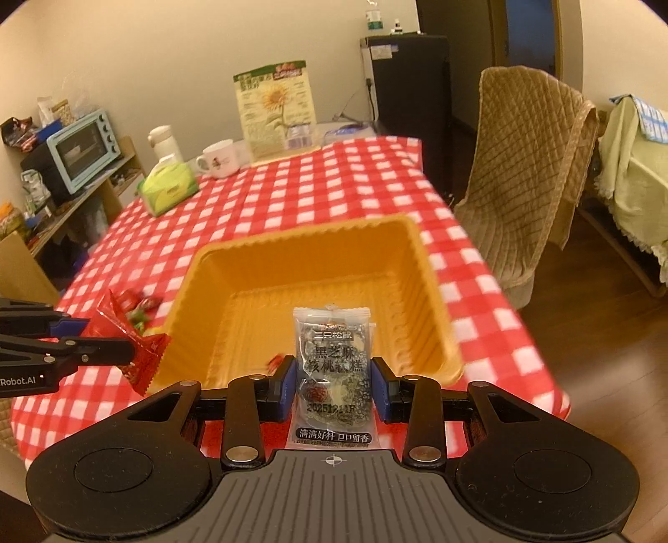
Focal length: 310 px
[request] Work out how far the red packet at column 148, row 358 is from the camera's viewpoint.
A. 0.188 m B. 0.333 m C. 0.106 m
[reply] A.
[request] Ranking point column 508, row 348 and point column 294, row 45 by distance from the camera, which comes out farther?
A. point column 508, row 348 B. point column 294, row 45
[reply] B.
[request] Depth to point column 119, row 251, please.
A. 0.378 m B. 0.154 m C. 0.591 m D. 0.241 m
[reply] C.
